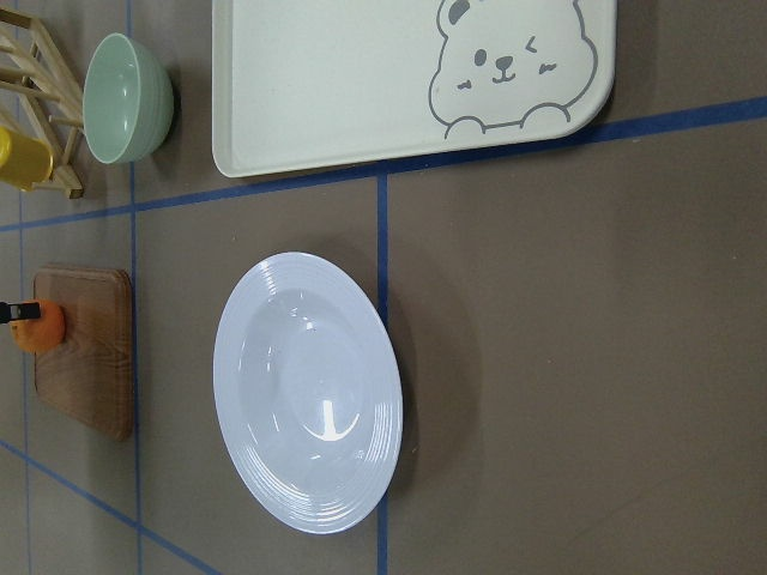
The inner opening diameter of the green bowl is 0.13 m.
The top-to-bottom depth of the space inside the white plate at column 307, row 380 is 0.03 m.
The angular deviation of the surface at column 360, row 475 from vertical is 70°.
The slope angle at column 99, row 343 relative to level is 0°.
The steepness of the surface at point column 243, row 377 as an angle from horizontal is 26°.
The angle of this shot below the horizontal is 50°.
